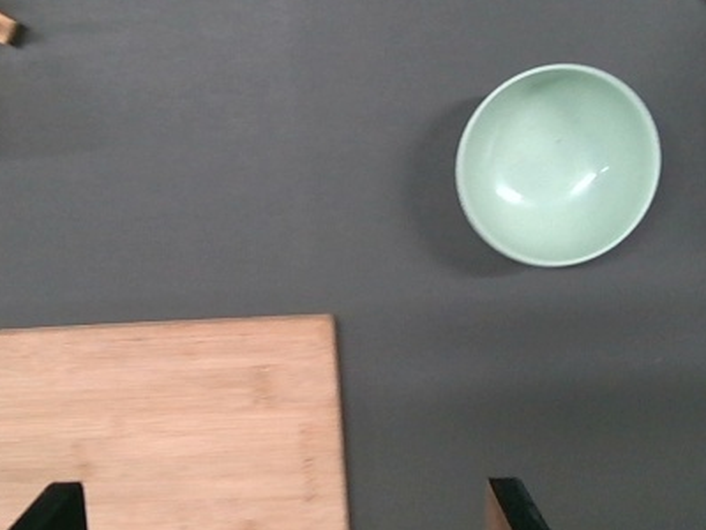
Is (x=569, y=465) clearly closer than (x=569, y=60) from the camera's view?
No

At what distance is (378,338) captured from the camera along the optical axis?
0.542 metres

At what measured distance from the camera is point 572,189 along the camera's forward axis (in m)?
0.508

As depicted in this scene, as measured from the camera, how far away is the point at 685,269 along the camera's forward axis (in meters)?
0.528

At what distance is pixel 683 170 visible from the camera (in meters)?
0.515

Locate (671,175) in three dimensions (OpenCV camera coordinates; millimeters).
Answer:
(238, -67, 516)

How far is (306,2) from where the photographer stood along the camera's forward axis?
19.70 inches

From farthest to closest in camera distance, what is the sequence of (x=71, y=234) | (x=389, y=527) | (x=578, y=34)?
1. (x=389, y=527)
2. (x=71, y=234)
3. (x=578, y=34)

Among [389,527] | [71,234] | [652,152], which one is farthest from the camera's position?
[389,527]

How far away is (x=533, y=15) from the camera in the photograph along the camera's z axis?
49.9 centimetres

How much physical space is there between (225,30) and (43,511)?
43.5cm

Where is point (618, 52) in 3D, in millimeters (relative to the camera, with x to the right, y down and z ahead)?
(193, -155, 502)

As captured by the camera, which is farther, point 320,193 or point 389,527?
point 389,527

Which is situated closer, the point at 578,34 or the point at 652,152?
the point at 652,152

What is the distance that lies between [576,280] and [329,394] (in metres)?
0.211

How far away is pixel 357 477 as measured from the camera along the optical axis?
1.846 feet

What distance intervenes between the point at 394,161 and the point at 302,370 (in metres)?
0.175

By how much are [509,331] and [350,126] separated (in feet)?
0.658

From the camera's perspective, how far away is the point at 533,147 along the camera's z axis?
50.9 cm

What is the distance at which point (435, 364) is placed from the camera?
1.787ft

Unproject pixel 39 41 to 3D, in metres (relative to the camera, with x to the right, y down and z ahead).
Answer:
(-0.237, -0.169, 0.508)

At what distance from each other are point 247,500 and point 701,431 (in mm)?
368

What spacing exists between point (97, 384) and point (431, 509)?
290 mm
